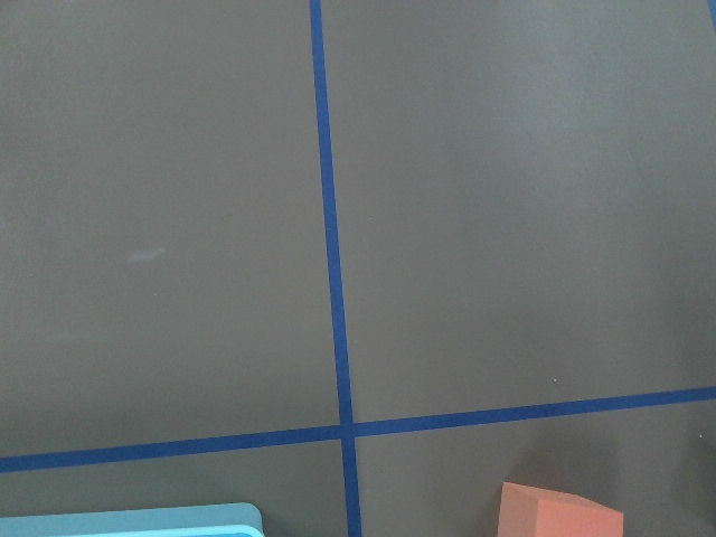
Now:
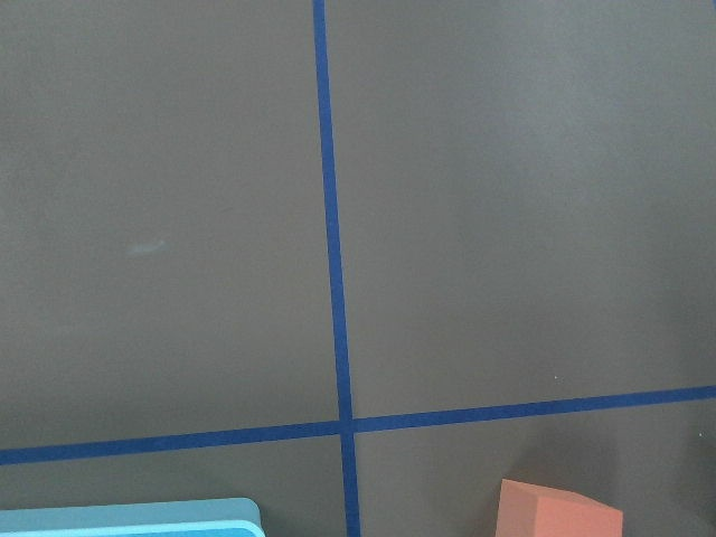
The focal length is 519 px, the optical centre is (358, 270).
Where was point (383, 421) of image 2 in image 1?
[383, 425]
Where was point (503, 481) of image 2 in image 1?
[504, 484]
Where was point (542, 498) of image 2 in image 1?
[542, 501]
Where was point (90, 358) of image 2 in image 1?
[91, 365]
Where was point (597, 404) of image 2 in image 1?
[598, 406]
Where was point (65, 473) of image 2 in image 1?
[68, 480]
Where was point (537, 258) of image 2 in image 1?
[536, 261]
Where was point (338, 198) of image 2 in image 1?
[337, 204]
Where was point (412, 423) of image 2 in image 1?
[412, 427]
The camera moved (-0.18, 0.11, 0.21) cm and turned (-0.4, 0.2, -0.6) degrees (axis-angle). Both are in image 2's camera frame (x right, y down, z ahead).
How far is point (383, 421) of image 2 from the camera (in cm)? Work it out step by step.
Same point in image 1: (383, 425)
Lens distortion: small
Without the rotation = (383, 425) rotated by (0.4, -0.2, 0.6) degrees = (380, 421)
Disparity in x = 380 - 383 = -3 px, too small to triangulate
Depth ~ 35.9 cm
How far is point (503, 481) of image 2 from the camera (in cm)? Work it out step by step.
Same point in image 1: (504, 484)
Lens distortion: small
Without the rotation = (504, 484) rotated by (0.4, -0.2, 0.6) degrees = (499, 481)
Disparity in x = 499 - 503 = -4 px, too small to triangulate
Depth ~ 35.9 cm
